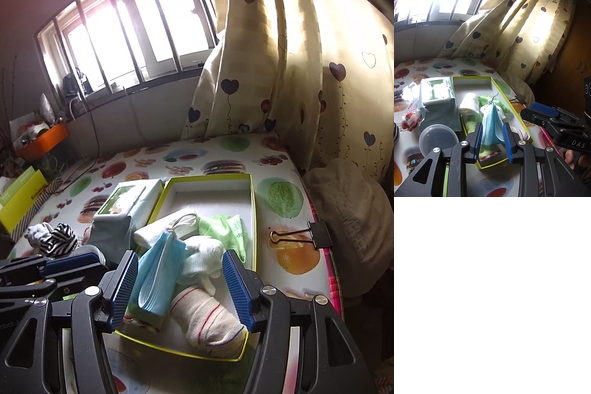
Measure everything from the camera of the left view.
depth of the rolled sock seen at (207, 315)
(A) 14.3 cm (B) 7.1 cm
(A)
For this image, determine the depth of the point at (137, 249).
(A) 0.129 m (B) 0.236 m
(B)
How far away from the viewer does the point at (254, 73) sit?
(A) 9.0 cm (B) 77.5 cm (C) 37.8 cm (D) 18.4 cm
(C)
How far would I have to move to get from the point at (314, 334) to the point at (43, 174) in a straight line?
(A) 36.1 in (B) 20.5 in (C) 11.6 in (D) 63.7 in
(A)
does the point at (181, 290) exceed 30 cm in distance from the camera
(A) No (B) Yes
(A)
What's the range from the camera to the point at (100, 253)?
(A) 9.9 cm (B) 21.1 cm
(B)
